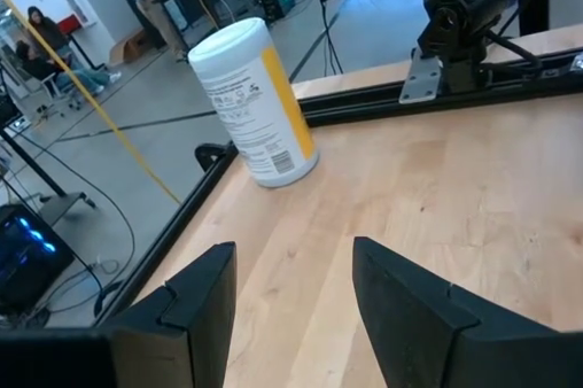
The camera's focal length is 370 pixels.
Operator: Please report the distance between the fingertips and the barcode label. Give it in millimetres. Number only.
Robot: 403
